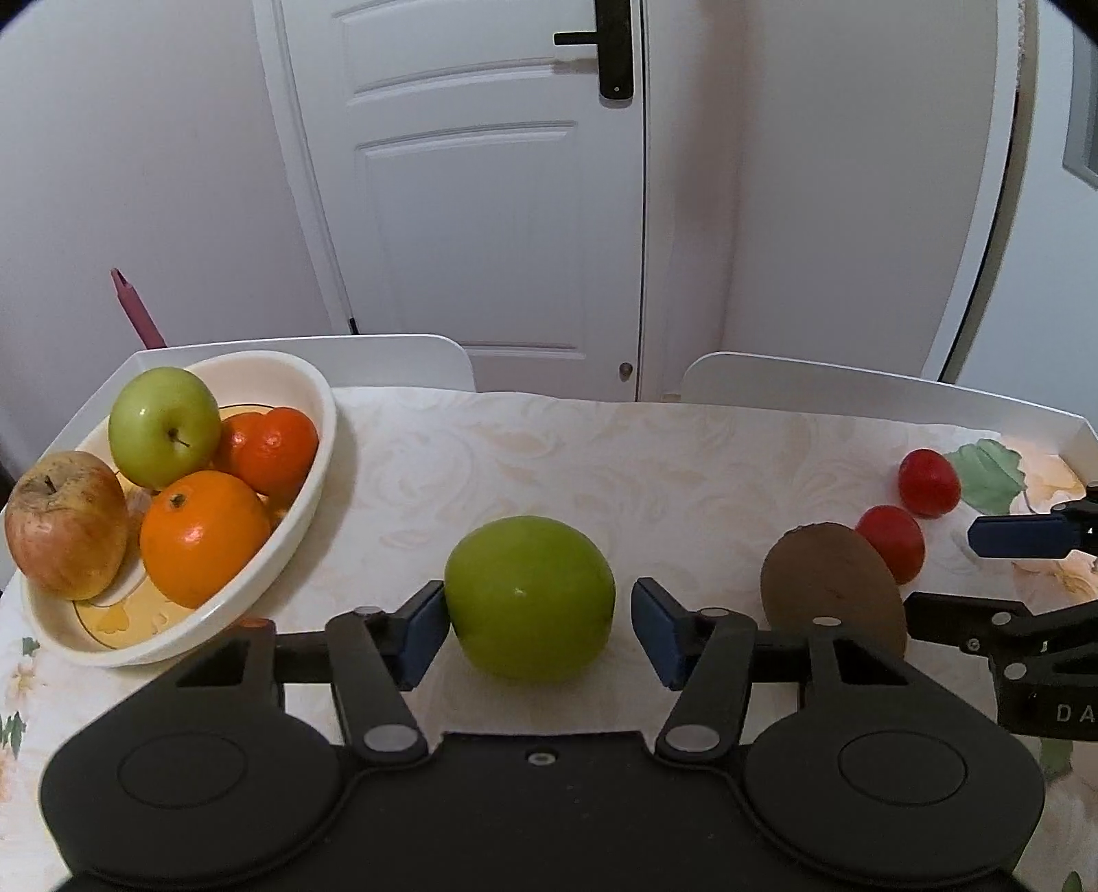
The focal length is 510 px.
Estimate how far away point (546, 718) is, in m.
0.152
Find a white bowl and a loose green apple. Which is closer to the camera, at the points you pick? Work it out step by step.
White bowl: pixel (302, 480), depth ≈ 19.6 cm
Loose green apple: pixel (529, 597), depth ≈ 12.6 cm
Comparison: 12.6 < 19.6
Answer: loose green apple
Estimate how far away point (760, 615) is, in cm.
17.2
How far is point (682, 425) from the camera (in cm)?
24.0
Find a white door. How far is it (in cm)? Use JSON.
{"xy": [481, 171], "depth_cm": 95.5}
